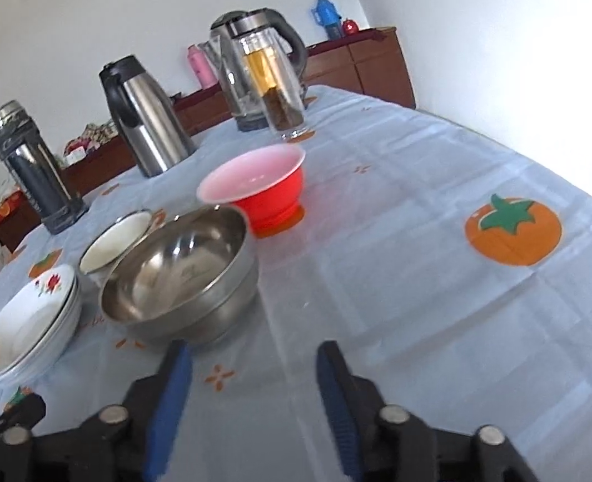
**Need depth of the spot at column 274, row 132 from the camera. Give it in cm. Number only.**
55.6

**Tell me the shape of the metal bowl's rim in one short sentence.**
The metal bowl's rim is round.

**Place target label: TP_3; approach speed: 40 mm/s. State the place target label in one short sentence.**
The place target label is TP_3.

**The steel bowl at pixel column 180, row 273 and the spot at column 448, row 442: which is further from the camera?**
steel bowl at pixel column 180, row 273

**What is the distance between the spot at column 274, row 132 and the steel bowl at pixel column 180, row 273, measured point to point in cm? Number only.**
36.8

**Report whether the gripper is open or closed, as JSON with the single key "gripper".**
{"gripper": "open"}

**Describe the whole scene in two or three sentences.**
A table covered with a pale cloth printed with orange fruit holds several bowls, including a shiny metal one and a red one with a pink inside. Behind them stand a metal jug with a black handle, a dark flask, a glass kettle and a clear bottle. Low brown furniture runs along the white walls in the background, and two dark gripper fingers show at the bottom.

